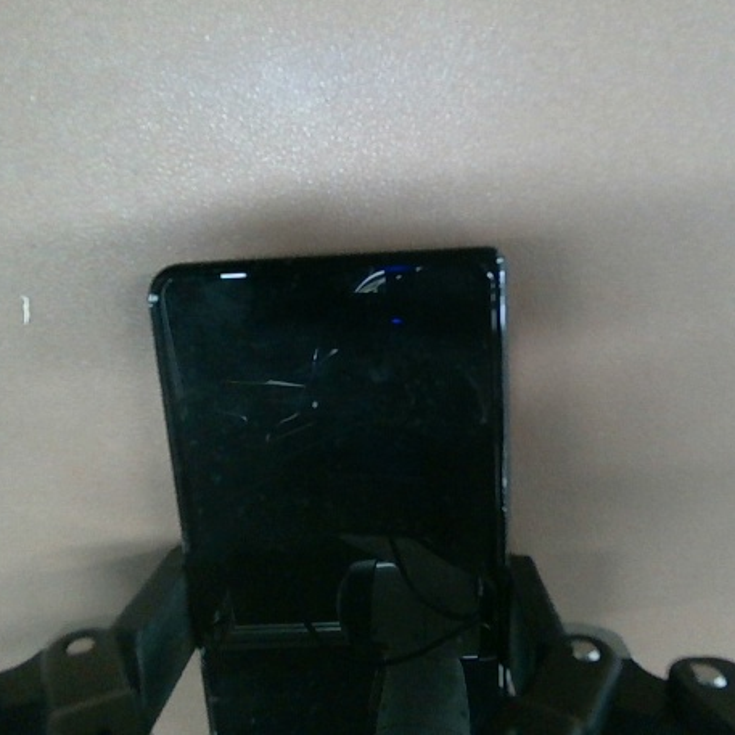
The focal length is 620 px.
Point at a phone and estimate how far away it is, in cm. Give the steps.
Pixel: (335, 388)
Endpoints: (178, 498), (506, 488)
Size in pixels = √((506 - 178)² + (498 - 488)²) = 328 px
Real size ≈ 6.8 cm
Distance = focal length · real size / size in pixels = 620 · 6.8 / 328 = 12.9 cm
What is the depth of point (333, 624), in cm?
13.4
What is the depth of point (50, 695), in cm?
9.8
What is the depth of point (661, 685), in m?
0.107
